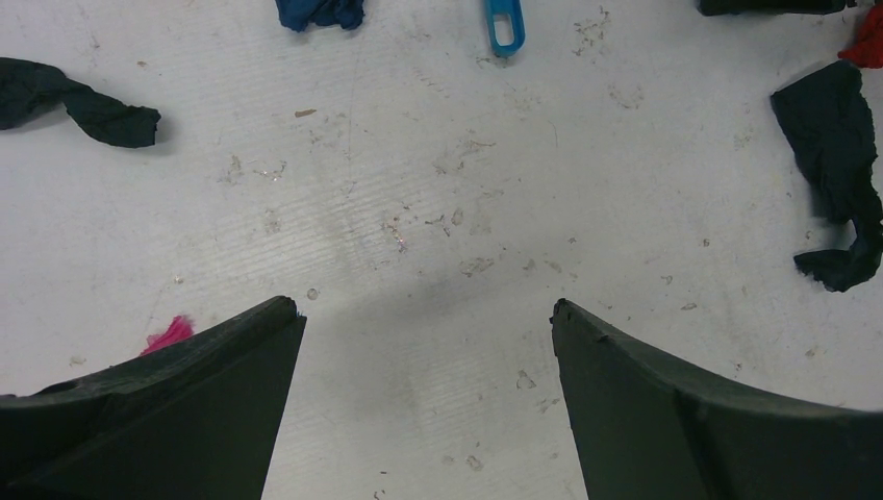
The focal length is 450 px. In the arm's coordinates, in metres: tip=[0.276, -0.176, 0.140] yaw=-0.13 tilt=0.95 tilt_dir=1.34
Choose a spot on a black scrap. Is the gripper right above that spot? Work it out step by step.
Black scrap: at (820, 106)
Spot straight below the gripper: (404, 294)
Gap right in the picture ≈ 0.273 m
Gap up in the picture ≈ 0.124 m
Picture right, in the arm's axes = (cos(yaw), sin(yaw)) = (cos(-0.13), sin(-0.13)) = (0.992, -0.130)
Picture up, in the arm's axes = (-sin(yaw), cos(yaw)) = (0.130, 0.992)
Move = gap right × picture right + gap up × picture up = 0.273 × (0.992, -0.130) + 0.124 × (0.130, 0.992) = (0.287, 0.088) m
Goal = tip + move = (0.276, -0.176) + (0.287, 0.088) = (0.563, -0.088) m
Distance to move = √(0.287² + 0.088²) = 0.300 m
Lined up (within 0.02 m)? 0.300 ≥ 0.02, so no
